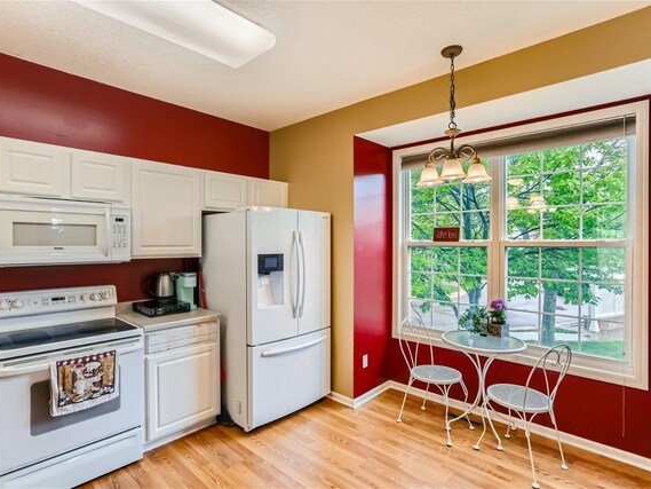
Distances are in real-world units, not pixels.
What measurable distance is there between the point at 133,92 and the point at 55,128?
669 millimetres

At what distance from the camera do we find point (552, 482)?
223 cm

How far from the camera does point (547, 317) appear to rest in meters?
2.82

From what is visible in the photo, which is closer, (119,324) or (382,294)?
(119,324)

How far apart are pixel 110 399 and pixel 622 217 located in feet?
11.7

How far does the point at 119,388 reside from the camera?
223 cm

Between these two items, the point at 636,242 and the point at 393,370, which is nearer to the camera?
the point at 636,242

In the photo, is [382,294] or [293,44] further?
[382,294]

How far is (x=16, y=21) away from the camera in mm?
1963

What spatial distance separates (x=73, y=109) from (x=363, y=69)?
2.15 metres

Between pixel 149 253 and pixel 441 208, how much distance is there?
255cm

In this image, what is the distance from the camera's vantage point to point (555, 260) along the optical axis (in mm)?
2774

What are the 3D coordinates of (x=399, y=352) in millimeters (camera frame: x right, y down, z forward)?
(735, 1073, 3601)

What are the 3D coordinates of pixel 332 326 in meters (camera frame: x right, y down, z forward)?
(0.06, 0.78, 3.40)

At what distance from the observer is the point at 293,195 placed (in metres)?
3.75

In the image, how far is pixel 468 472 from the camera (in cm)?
232

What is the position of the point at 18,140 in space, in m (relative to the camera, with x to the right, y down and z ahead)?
(-1.92, -0.65, 2.16)

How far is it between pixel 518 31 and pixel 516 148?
957mm

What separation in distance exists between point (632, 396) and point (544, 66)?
2199 millimetres

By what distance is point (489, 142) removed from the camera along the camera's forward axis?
3013 mm

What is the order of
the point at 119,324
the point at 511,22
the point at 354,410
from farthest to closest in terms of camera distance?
the point at 354,410 → the point at 119,324 → the point at 511,22

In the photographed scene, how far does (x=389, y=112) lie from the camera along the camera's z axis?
297 cm

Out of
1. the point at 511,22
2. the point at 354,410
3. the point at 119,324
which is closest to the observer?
the point at 511,22
